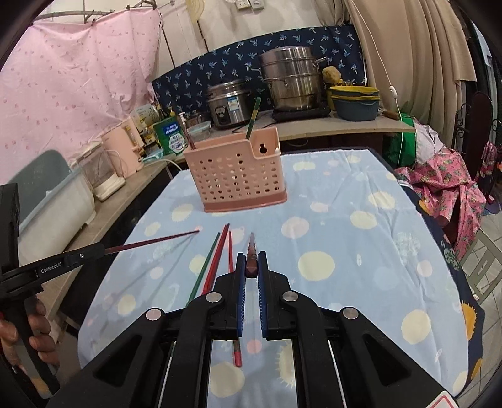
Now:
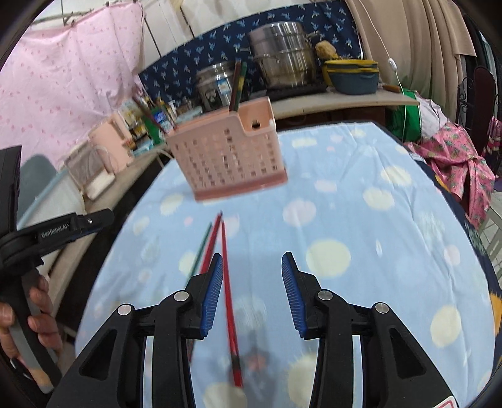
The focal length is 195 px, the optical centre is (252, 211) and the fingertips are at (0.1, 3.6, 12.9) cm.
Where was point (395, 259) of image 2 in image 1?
[373, 269]
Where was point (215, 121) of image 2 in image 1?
[229, 144]
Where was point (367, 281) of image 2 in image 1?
[347, 286]
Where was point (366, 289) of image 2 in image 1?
[347, 292]
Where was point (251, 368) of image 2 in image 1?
[249, 351]
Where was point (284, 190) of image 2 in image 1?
[284, 207]
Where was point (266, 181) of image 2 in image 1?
[269, 199]
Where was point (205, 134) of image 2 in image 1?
[220, 155]
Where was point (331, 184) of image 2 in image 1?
[323, 205]
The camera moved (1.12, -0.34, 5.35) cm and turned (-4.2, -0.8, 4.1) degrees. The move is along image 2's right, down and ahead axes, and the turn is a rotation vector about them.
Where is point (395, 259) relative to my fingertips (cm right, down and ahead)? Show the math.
Same point in image 1: (373, 269)
Lens distortion: too large to triangulate
Estimated depth ≈ 17.4 cm
Right of the camera ≈ 16.4 cm
Down from the camera ≈ 5.6 cm
From the fingertips = (right, down, depth) − fingertips = (16.4, 5.6, 17.4) − (0.1, 3.6, 12.9) = (16.3, 2.0, 4.5) cm
If I closed now, would that point be between the fingertips? no
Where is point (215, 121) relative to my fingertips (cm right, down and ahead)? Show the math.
Same point in image 1: (229, 144)
Lens distortion: too large to triangulate
Estimated depth ≈ 26.6 cm
Right of the camera ≈ -5.6 cm
Down from the camera ≈ -13.4 cm
From the fingertips = (right, down, depth) − fingertips = (-5.6, -13.4, 26.6) − (0.1, 3.6, 12.9) = (-5.7, -17.0, 13.7) cm
If I closed now, would that point be between the fingertips? no
